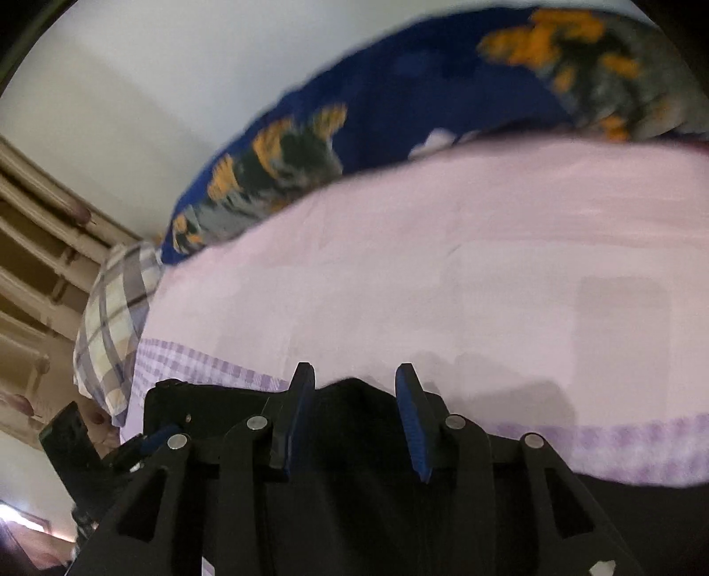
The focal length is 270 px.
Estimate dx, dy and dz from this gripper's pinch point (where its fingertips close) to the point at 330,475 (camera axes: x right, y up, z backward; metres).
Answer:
(-0.015, -0.071, -0.013)

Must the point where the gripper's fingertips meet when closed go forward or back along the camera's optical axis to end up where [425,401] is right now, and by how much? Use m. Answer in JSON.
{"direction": "back", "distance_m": 0.038}

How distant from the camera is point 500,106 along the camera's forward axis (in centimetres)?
16.0

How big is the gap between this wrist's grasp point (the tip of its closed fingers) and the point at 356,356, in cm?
7.4

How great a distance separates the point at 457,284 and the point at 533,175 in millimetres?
124

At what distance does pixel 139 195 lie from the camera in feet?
1.873

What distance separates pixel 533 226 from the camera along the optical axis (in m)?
0.167

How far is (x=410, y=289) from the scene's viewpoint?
20.3 cm

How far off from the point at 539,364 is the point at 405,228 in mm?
154

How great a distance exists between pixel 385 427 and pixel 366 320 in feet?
0.283

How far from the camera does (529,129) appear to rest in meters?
0.178

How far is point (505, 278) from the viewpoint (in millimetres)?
166

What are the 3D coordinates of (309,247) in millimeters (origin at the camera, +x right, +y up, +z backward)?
(-47, 56, -285)

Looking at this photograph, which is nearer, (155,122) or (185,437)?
(185,437)

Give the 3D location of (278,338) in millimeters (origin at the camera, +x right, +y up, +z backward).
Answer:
(-71, -36, -253)

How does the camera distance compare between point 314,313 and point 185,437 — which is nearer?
point 185,437

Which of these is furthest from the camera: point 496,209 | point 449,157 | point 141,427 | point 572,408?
point 141,427

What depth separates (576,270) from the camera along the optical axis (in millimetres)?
139

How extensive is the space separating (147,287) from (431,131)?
0.702 meters

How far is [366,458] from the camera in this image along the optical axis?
142 millimetres

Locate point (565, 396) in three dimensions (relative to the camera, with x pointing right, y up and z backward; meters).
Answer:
(0.125, -0.057, -0.117)

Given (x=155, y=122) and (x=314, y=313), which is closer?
(x=314, y=313)

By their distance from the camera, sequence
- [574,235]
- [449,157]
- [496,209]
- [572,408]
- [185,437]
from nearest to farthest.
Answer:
[185,437] < [572,408] < [574,235] < [496,209] < [449,157]

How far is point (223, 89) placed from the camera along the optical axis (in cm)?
30.2

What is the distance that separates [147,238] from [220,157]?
0.755 m

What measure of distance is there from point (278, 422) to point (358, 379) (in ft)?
0.347

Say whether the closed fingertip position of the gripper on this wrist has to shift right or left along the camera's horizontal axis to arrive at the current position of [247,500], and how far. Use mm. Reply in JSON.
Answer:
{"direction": "left", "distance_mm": 26}
